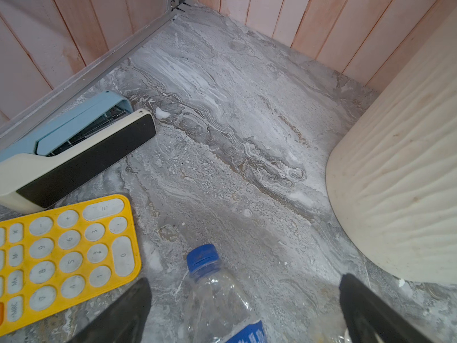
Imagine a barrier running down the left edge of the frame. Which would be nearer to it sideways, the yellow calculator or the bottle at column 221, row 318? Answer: the yellow calculator
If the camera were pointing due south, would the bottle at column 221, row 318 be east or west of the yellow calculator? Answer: west
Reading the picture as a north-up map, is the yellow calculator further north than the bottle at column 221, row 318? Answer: yes
